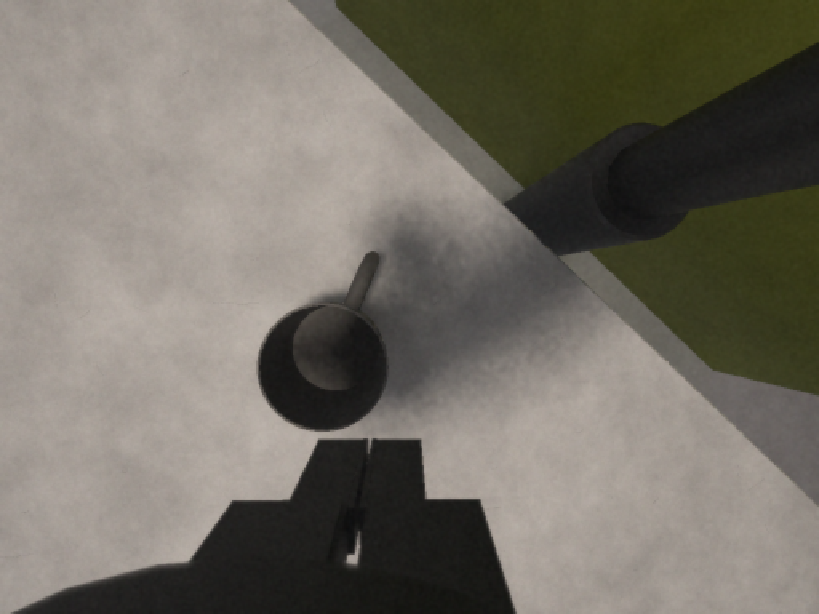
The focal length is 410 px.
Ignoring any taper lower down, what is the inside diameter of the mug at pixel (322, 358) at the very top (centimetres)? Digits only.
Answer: 7.1
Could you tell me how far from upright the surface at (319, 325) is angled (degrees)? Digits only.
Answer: 90
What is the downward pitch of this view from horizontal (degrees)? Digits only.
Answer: 84
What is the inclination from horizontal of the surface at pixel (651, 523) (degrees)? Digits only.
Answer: 0
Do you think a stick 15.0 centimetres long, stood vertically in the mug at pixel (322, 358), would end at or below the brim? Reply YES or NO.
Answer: NO
